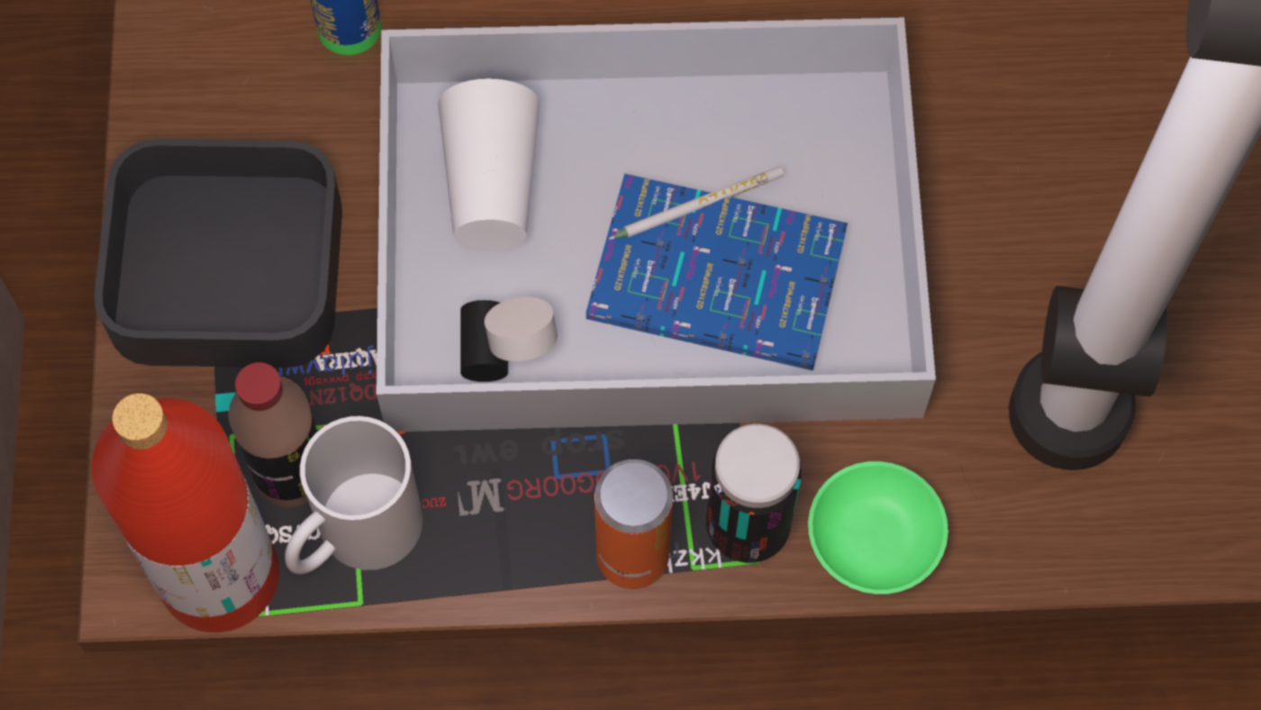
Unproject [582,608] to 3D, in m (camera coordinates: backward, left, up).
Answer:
(-1.698, 0.035, -0.183)

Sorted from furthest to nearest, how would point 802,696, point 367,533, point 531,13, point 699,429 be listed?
point 802,696, point 531,13, point 699,429, point 367,533

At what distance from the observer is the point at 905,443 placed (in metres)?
1.749

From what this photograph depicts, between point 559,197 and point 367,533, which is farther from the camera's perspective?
point 559,197

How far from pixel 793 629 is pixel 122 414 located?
1088mm

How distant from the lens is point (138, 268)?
1.798 meters

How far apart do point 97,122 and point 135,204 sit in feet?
2.667

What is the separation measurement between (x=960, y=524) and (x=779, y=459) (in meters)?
0.194

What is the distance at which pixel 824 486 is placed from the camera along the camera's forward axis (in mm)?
1707

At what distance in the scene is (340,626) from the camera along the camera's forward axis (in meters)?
1.692

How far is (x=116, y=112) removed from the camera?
1.856 m

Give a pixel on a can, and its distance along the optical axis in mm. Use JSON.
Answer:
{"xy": [633, 523], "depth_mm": 1581}

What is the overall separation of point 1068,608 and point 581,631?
35.3 cm

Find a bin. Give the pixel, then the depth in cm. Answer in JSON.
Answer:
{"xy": [220, 253], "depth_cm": 180.3}

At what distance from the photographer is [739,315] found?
177.0cm

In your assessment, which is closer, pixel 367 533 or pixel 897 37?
pixel 367 533

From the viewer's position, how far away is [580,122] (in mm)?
1849

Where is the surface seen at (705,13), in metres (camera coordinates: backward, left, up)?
(-1.893, -0.060, 0.274)

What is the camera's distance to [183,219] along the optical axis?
1814 mm
